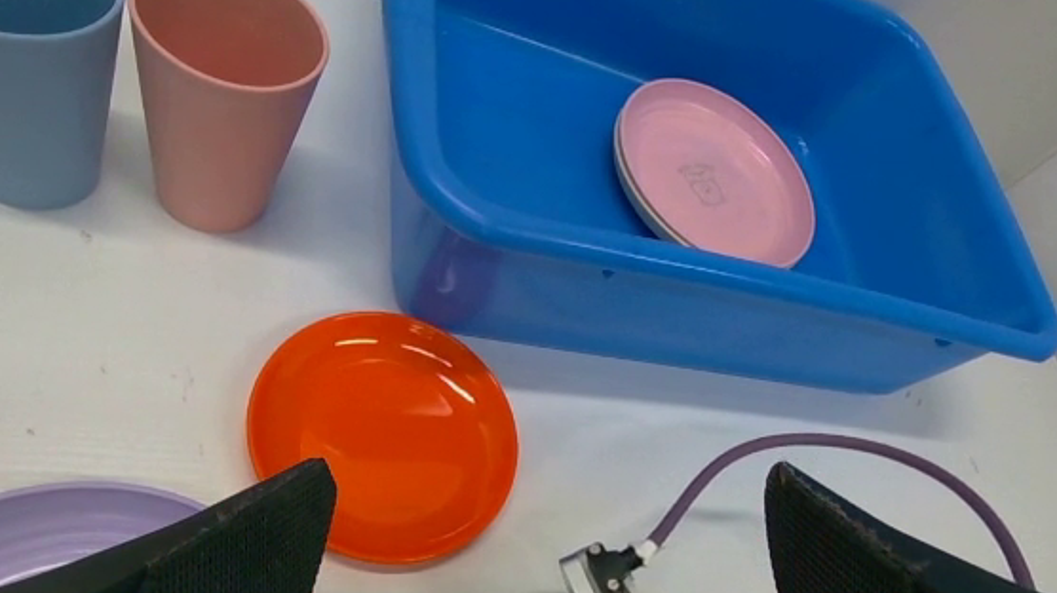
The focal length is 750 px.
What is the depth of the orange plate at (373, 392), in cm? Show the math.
Actual span ~ 15.1 cm
Edges: (288, 338), (482, 531)
Span in the image = sqrt((482 - 288)**2 + (531 - 338)**2) = 274 px
Distance = focal length * actual span / span in the image = 750 * 15.1 / 274 = 41.3 cm
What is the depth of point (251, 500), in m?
0.12
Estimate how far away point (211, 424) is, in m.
0.38
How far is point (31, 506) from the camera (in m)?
0.32
